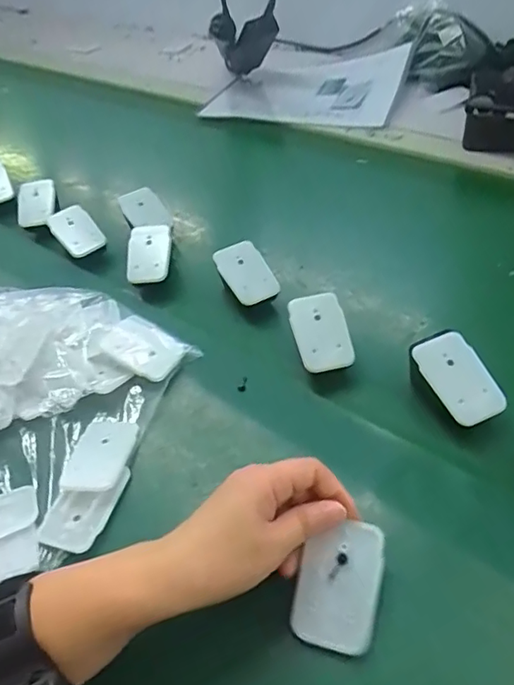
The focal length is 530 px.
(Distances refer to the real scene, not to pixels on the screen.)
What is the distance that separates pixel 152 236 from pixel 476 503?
37.3 cm

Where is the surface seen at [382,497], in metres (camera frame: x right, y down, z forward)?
(0.084, 0.104, 0.356)

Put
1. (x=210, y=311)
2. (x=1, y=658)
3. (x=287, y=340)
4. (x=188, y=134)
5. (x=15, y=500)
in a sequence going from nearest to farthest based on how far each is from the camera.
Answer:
(x=1, y=658) → (x=15, y=500) → (x=287, y=340) → (x=210, y=311) → (x=188, y=134)

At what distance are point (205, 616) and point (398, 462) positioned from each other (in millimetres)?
164

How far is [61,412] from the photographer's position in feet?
1.379

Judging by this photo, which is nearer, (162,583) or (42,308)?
(162,583)

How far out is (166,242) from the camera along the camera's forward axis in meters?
0.534

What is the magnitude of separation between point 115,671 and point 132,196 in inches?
17.52

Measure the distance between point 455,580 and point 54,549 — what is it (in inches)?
10.12

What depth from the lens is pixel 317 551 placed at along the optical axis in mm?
321

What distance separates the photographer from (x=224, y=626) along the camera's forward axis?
0.308 meters

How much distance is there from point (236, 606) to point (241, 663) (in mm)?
30

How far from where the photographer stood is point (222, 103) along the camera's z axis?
2.723 ft

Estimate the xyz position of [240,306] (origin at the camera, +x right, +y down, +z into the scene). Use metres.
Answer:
(-0.016, -0.035, 0.508)

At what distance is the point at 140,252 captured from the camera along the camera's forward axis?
535 millimetres

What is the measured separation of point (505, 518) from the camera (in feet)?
1.107

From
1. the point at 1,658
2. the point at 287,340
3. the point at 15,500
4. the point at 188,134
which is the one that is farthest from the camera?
the point at 188,134

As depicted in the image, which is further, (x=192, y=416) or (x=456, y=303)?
(x=456, y=303)

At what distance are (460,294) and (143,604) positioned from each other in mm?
747

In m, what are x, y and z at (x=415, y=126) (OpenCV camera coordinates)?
(0.207, -0.283, 0.697)

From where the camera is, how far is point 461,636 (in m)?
0.308

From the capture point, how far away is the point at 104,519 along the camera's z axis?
0.368 meters

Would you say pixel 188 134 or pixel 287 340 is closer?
pixel 287 340
